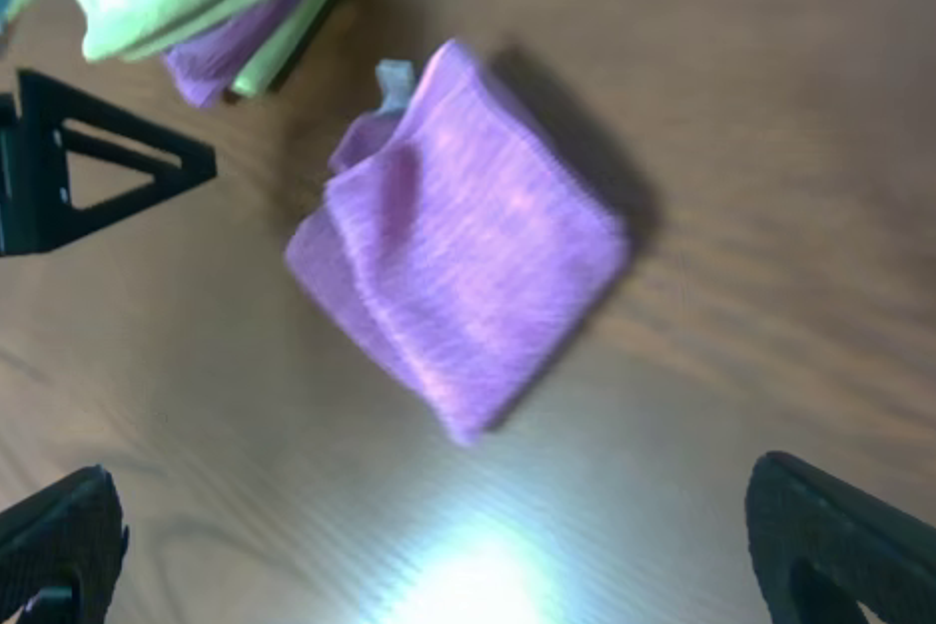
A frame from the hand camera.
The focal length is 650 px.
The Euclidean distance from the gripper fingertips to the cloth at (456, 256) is 0.22 meters.
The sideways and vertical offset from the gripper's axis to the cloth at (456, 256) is 0.02 meters to the right and 0.05 meters down.
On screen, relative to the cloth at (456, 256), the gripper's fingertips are lower.
